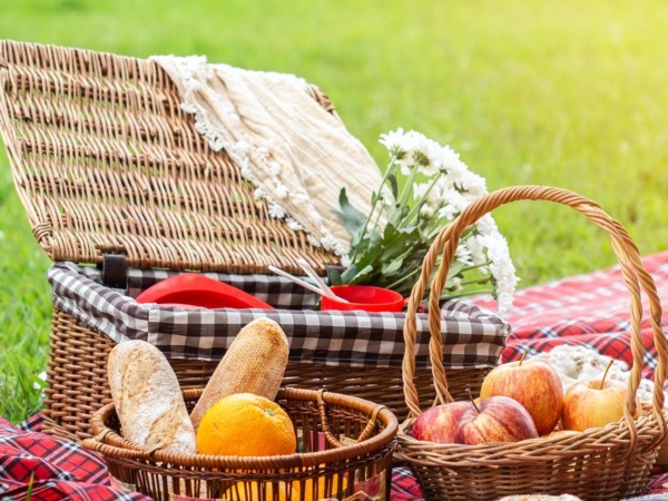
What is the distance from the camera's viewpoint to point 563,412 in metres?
2.61

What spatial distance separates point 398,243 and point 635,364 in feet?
3.18

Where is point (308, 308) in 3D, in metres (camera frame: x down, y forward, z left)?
(0.15, 3.59, 0.06)

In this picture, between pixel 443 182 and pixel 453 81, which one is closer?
pixel 443 182

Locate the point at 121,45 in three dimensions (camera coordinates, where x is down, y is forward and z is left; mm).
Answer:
(-1106, 7848, 1136)

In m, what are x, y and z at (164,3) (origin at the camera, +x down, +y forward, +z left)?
(-1.57, 9.28, 1.08)

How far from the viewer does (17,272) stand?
15.2 feet

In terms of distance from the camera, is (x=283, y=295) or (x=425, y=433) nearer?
(x=425, y=433)

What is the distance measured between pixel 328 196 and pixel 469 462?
4.76 ft

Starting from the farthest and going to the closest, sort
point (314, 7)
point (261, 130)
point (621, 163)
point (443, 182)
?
point (314, 7) > point (621, 163) > point (261, 130) > point (443, 182)

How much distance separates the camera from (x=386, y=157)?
596cm

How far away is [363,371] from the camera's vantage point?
2.92m

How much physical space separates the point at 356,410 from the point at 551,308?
1.40 metres

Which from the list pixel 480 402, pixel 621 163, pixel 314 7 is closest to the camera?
pixel 480 402

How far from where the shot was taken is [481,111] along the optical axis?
22.7 feet

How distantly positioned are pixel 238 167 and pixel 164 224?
0.32 metres

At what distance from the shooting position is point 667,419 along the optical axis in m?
2.56

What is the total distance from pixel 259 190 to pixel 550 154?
2.84 m

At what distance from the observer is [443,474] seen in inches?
97.7

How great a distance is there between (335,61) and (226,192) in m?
4.51

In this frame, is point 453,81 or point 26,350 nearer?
point 26,350

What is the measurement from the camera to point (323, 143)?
12.8ft

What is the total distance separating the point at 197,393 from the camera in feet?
9.09
